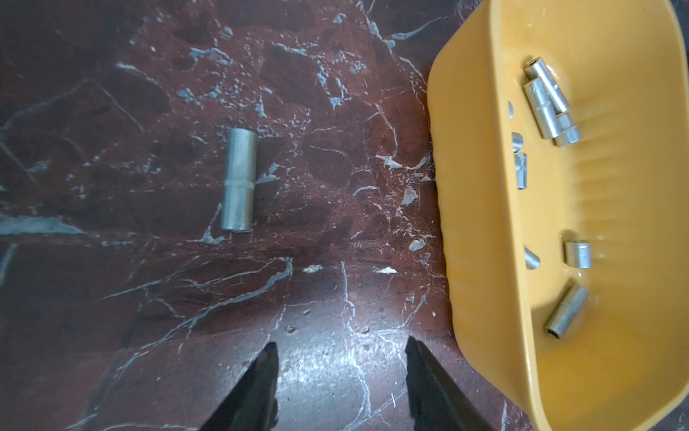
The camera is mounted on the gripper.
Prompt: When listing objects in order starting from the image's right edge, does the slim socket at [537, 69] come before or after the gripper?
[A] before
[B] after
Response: [A]

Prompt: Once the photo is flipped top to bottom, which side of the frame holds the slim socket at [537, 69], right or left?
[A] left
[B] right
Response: [B]

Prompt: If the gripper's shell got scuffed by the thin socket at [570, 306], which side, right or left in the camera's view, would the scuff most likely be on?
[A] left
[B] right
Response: [B]

